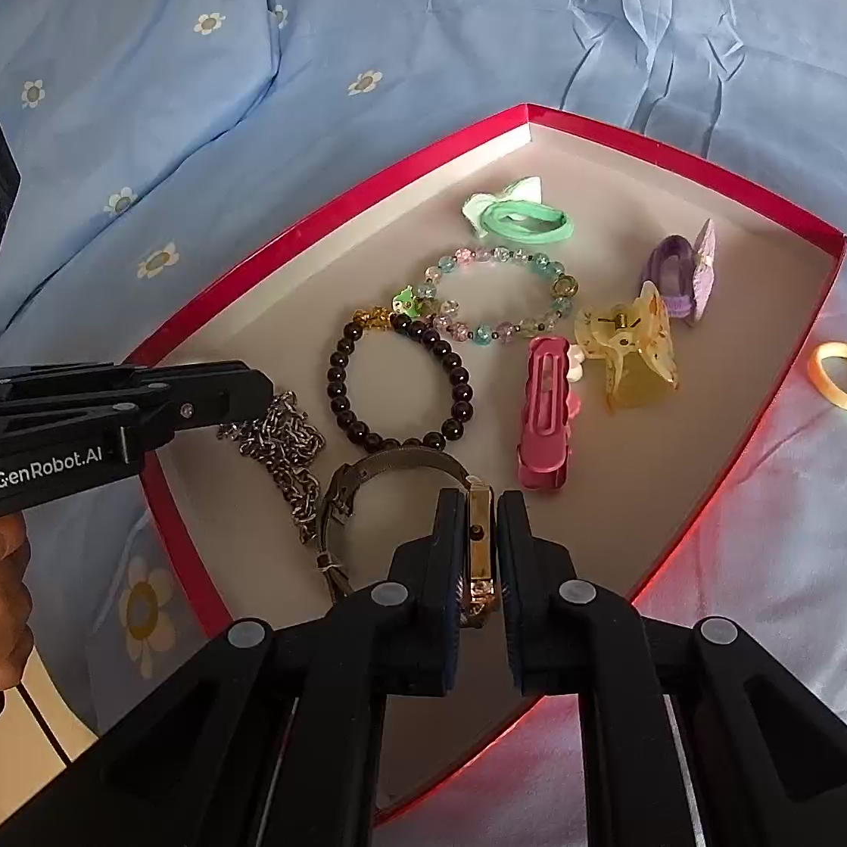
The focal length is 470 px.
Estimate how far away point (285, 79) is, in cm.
54.3
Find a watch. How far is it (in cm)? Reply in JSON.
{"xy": [482, 549], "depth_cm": 11.5}
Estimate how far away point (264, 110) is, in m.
0.523
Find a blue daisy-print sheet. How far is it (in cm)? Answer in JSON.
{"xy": [617, 30], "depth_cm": 31.9}
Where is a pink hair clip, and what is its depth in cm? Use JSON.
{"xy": [545, 424], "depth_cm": 14.5}
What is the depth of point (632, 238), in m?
0.208
